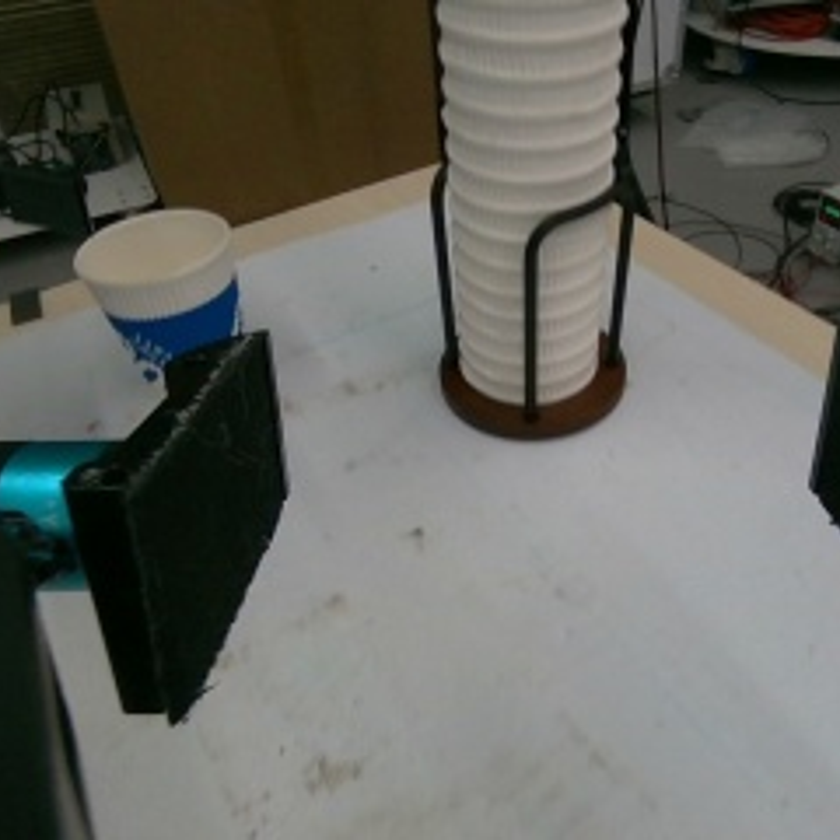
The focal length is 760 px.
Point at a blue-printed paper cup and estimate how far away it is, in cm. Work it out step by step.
Pixel: (159, 264)
Opposite edges: (108, 314), (231, 248)
Apparent size = √((231 − 108)² + (314 − 248)²) = 140 px
Physical size ≈ 7.0 cm
Distance from the camera = focal length × physical size / apparent size = 760 × 7.0 / 140 = 38.0 cm
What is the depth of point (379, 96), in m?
1.902
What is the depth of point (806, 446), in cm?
39.6
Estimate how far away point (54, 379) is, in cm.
46.4
